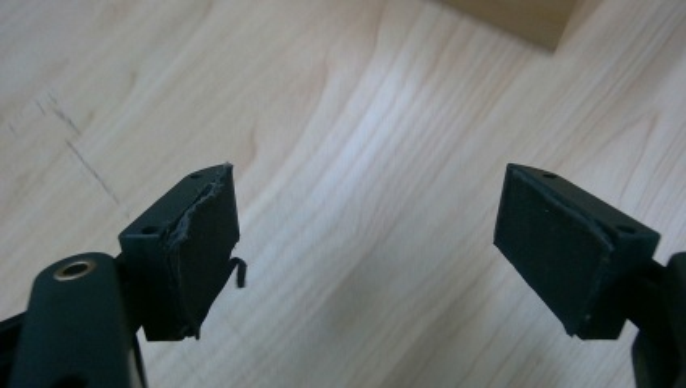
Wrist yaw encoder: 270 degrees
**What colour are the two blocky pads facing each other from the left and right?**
Black

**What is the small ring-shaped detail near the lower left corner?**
A metal-rimmed hole

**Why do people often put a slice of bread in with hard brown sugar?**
Moisture from the bread helps soften the sugar.

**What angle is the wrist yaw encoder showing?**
The wrist yaw encoder is showing 270 degrees.

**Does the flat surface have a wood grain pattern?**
Yes, a wood grain pattern runs across the surface.

**Depth reading at the faint scratch at (93,173)?**
about 18.2 cm

